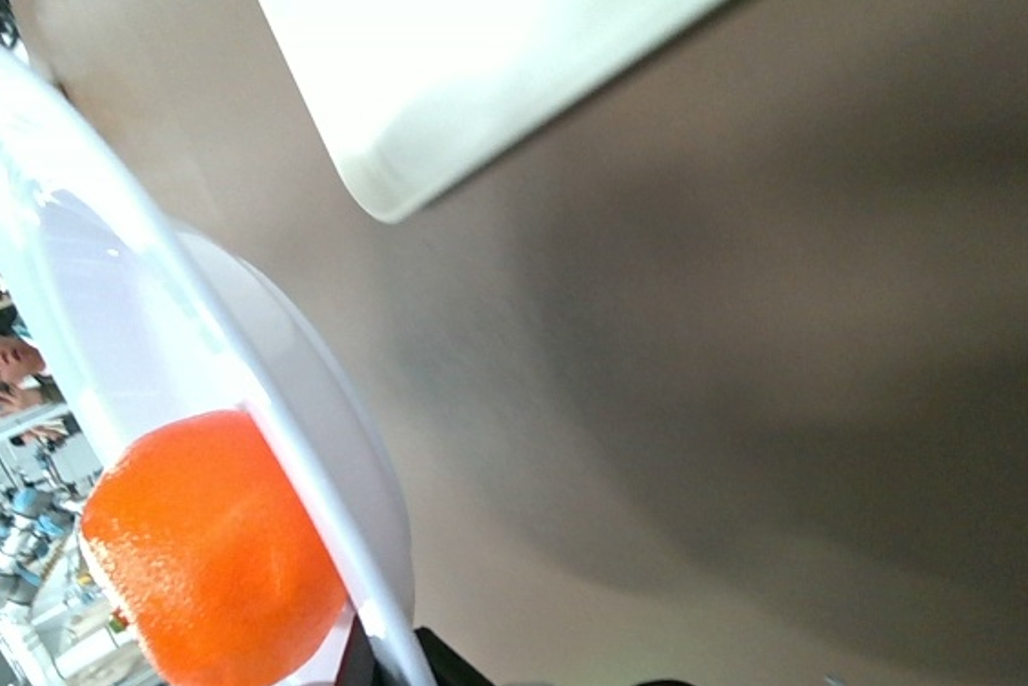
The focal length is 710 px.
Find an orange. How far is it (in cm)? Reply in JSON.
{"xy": [204, 543], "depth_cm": 15.1}
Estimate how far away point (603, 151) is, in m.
0.217
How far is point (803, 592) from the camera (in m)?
0.227
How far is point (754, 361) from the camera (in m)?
0.206
